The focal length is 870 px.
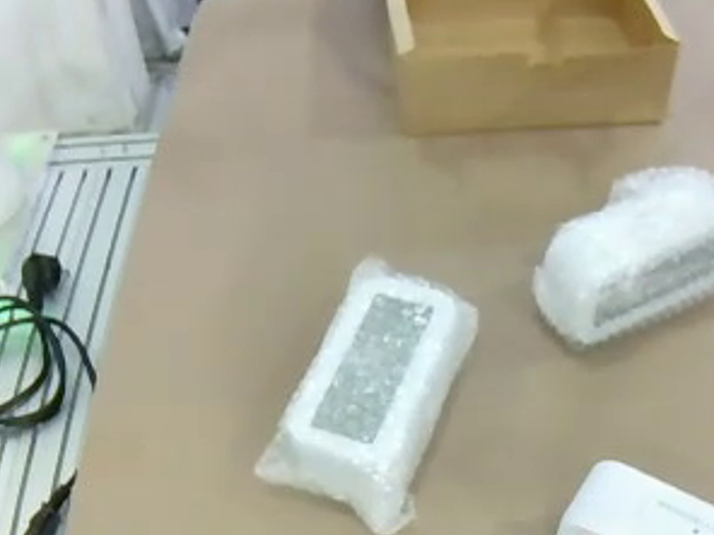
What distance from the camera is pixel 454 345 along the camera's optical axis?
559 mm

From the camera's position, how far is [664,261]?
1.846 ft

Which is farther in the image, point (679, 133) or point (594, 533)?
point (679, 133)

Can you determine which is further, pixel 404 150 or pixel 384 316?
pixel 404 150

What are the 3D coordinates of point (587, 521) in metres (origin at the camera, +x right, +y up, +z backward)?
(0.121, -0.133, -0.440)

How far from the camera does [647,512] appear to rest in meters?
0.438

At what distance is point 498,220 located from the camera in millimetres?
694

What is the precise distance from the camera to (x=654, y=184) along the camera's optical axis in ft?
1.962

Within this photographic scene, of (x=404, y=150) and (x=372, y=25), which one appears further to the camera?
(x=372, y=25)

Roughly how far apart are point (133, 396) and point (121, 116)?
166.9 centimetres

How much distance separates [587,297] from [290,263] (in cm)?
23.4

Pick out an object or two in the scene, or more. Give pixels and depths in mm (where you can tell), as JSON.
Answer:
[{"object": "flat wrapped clock", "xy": [370, 386], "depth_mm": 525}, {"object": "rounder wrapped clock", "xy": [635, 251], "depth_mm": 555}, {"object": "open cardboard box", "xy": [529, 34]}]

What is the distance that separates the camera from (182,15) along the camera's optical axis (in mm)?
2578

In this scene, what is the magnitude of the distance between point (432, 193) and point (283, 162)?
0.135 m

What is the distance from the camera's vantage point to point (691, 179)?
1.940 ft

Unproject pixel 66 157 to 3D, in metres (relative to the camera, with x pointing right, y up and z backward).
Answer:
(-0.345, 0.134, -1.008)

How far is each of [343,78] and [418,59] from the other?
142mm

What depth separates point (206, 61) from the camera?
2.870 ft
